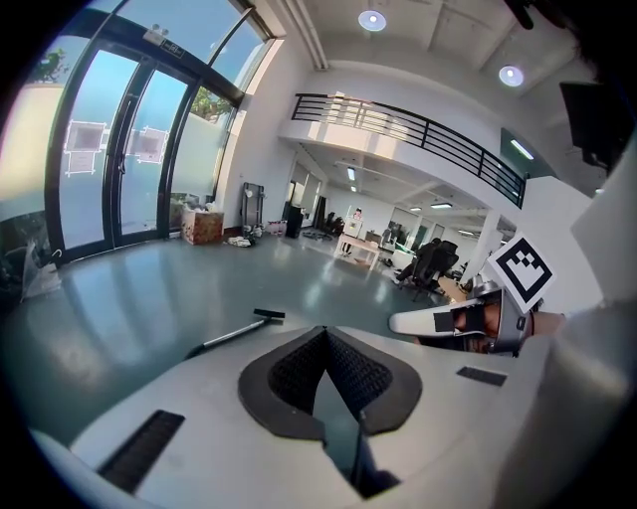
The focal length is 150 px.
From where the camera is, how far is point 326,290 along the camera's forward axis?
1.92 metres

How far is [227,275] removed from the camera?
60.36 inches

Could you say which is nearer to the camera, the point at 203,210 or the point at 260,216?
the point at 203,210

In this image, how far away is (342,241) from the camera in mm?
3376

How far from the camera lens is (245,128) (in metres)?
2.06

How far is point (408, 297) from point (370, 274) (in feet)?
2.96

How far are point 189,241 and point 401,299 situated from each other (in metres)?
3.54

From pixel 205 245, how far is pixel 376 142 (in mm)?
3650

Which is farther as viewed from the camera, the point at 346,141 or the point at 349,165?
the point at 349,165

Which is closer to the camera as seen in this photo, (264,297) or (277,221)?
(264,297)

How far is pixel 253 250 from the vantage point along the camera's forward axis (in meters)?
2.46

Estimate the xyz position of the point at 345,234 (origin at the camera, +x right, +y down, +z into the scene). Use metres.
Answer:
(0.642, -0.516, 3.803)

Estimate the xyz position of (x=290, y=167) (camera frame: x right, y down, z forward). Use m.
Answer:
(-0.920, -2.603, 4.087)

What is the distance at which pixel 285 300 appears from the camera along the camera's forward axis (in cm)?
146.6

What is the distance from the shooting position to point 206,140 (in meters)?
1.78

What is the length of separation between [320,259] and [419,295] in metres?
2.13

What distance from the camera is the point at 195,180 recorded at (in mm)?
1948

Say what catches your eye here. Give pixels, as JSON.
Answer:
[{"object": "glass doors", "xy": [88, 149]}]
